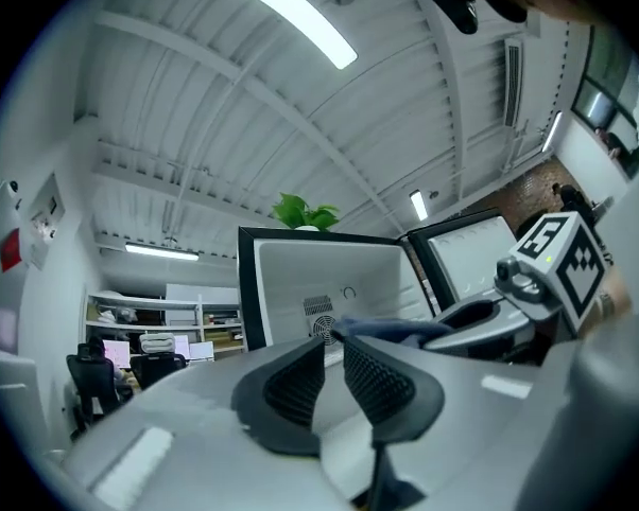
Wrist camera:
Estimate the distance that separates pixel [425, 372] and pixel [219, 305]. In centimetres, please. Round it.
375cm
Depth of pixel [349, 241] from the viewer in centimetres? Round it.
32cm
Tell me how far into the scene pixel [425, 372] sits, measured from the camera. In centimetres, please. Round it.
5cm
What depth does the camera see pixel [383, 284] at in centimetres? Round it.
46cm
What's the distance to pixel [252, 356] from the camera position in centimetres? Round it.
7cm
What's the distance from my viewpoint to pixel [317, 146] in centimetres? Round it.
173cm
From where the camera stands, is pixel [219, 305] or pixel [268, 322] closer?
pixel [268, 322]
